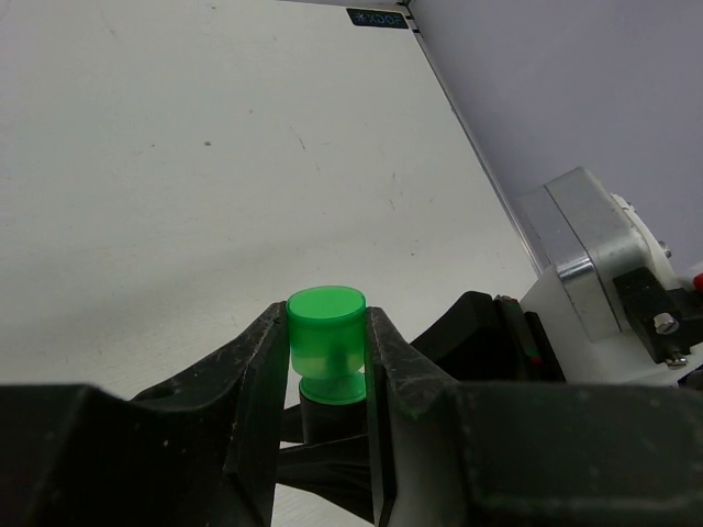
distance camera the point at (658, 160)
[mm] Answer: Approximately 513 mm.
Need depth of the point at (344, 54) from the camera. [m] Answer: Roughly 0.609 m.
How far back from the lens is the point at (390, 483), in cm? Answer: The depth is 6.3 cm.
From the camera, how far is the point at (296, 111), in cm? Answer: 53.5 cm, roughly.
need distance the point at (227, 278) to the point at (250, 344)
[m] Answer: Approximately 0.331 m.
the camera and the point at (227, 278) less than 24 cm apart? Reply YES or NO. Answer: NO
